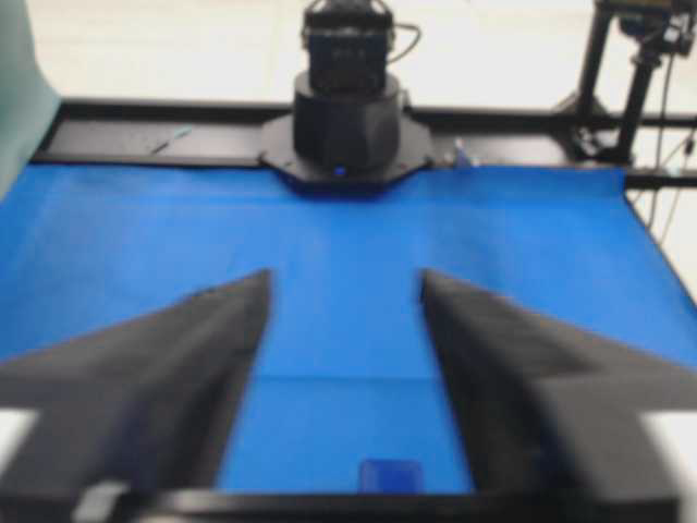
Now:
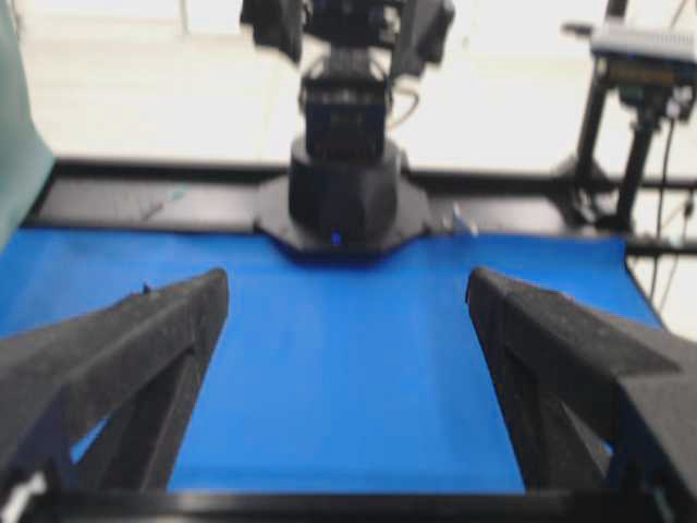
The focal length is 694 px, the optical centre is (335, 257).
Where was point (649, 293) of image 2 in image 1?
[649, 223]
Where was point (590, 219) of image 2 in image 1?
[591, 153]
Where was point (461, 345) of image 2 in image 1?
[461, 271]
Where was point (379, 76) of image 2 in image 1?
[380, 10]
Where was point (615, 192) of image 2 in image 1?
[616, 128]
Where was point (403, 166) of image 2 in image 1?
[406, 103]
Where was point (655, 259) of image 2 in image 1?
[655, 191]
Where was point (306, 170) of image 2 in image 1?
[310, 103]
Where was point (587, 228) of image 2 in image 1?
[588, 161]
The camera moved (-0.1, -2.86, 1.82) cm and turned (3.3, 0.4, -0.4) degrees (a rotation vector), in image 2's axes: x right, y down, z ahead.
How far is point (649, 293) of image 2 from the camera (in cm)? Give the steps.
In image 1: (649, 223)
Lens distortion: small
Without the rotation = (649, 223) rotated by (-3.3, -0.4, 0.4) degrees = (643, 265)
Shift in y = 265 - 293 = -28 px
Pixels from centre = 265 - 257 = 8 px
Depth = (focal length * move down - pixels from centre * move ahead) / shift = (694 * (-2.86) - 8 * 1.82) / (-28) = (-1984.84 - 14.56) / (-28) = -1999.4 / (-28) = 71.4 cm
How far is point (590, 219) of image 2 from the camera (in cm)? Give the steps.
In image 1: (591, 153)
Lens distortion: small
Without the rotation = (591, 153) rotated by (-3.3, -0.4, 0.4) degrees = (584, 196)
Shift in y = 196 - 219 = -23 px
Pixels from centre = 196 - 257 = -61 px
Depth = (focal length * move down - pixels from centre * move ahead) / shift = (694 * (-2.86) - (-61) * 1.82) / (-23) = (-1984.84 - (-111.02)) / (-23) = -1873.82 / (-23) = 81.5 cm
